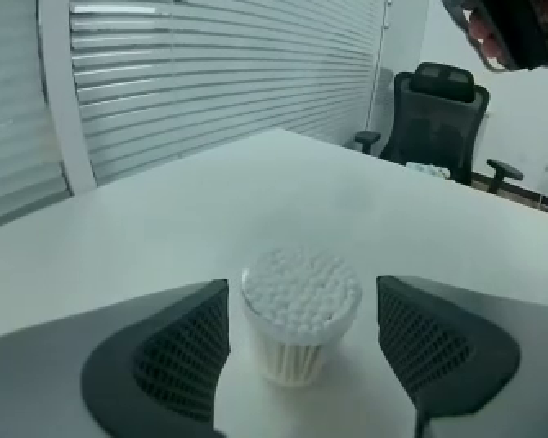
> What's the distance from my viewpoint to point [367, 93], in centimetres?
90.1 centimetres
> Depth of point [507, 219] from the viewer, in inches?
10.2 inches
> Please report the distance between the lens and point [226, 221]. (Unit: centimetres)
27.5 centimetres
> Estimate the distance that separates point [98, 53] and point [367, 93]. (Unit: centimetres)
96.5 centimetres
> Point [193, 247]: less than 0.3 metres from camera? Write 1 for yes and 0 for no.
1
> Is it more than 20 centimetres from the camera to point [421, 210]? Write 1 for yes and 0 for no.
1
